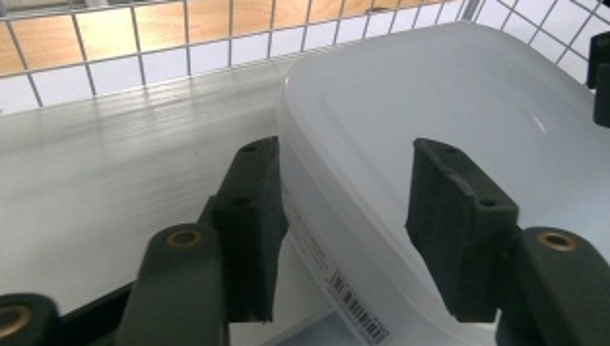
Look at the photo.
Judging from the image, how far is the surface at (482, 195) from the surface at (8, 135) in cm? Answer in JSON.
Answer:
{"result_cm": 20.7}
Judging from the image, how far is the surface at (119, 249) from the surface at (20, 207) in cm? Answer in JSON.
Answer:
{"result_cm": 4.6}
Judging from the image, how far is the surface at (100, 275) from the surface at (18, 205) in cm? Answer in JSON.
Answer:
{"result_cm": 4.9}
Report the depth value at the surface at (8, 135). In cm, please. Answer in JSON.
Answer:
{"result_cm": 19.7}
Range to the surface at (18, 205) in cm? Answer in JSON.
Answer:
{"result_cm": 17.3}
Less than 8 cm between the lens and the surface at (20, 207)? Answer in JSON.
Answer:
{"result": false}
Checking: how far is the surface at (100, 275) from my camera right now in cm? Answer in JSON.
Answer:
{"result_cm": 15.8}
